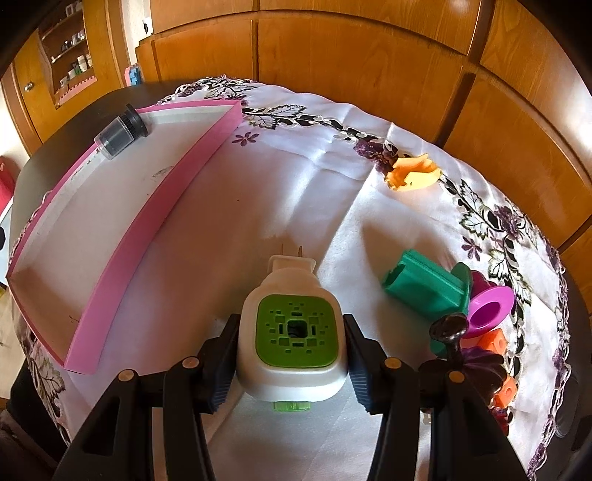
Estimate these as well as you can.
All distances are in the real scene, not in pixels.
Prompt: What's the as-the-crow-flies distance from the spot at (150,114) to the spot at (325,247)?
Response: About 12.4 inches.

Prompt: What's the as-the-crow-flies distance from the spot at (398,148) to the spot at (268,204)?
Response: About 7.4 inches.

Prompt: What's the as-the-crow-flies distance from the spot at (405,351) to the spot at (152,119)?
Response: About 15.8 inches.

